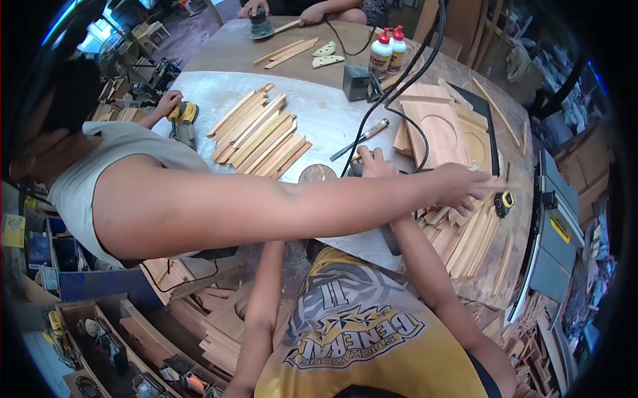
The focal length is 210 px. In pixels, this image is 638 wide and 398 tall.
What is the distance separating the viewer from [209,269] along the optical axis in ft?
3.573

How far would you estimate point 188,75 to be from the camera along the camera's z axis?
2.290ft

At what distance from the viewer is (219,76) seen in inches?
26.20

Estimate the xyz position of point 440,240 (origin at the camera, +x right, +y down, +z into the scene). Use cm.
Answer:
(36.1, 8.8, 48.4)

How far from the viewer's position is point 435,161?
410 millimetres

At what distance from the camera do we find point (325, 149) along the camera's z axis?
586 mm

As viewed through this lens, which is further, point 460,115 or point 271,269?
point 460,115

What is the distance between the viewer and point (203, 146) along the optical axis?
0.643m

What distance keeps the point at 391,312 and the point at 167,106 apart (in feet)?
2.798

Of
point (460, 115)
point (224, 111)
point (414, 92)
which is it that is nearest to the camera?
point (414, 92)

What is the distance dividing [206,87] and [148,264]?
39.85 inches

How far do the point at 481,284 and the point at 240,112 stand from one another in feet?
3.267

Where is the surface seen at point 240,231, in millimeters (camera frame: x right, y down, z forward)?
(-82, 27, 231)

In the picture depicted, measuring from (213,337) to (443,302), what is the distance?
1.090 meters

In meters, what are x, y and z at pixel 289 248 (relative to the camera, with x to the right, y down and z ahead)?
(-0.147, 0.274, 1.402)

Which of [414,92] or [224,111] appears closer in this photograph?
[414,92]

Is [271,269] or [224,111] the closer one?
[271,269]

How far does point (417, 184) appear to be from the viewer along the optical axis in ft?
0.931

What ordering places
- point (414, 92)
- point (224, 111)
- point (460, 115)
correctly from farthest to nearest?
point (224, 111) > point (460, 115) > point (414, 92)

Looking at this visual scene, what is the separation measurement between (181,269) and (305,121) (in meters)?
0.948

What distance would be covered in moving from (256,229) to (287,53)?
759 millimetres

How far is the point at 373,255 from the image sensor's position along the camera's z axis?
53.6cm

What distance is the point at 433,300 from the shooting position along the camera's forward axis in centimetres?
32.2
